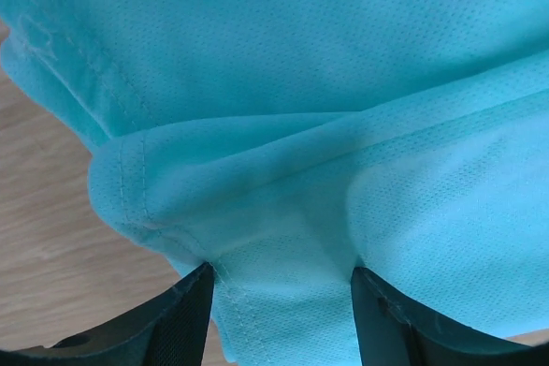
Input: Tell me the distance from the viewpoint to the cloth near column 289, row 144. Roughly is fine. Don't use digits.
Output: five inches
